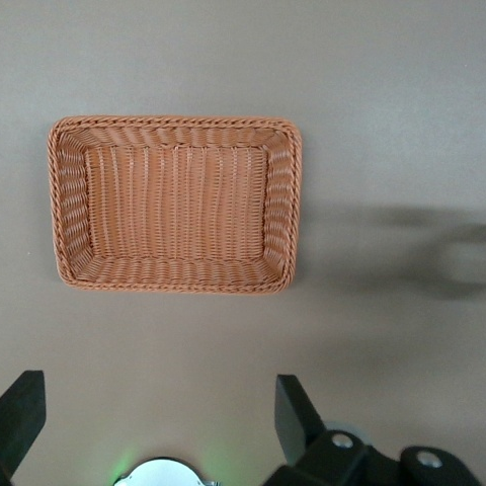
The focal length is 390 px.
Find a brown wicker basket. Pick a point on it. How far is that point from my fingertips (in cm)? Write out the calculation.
Where the fingertips would meet: pixel (160, 395), depth: about 16.4 cm
Brown wicker basket: pixel (169, 203), depth: about 60.1 cm
Ahead = object depth - fingertip depth = 60.1 - 16.4 = 43.7 cm
Right of the fingertips: about -1.4 cm
Down from the fingertips: about -13.0 cm
Distance = sqrt(ahead^2 + right^2 + down^2) = sqrt(43.7^2 + (-1.4)^2 + (-13.0)^2) = 45.6 cm
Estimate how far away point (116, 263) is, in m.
0.616
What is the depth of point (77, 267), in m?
0.593
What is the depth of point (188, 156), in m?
0.583
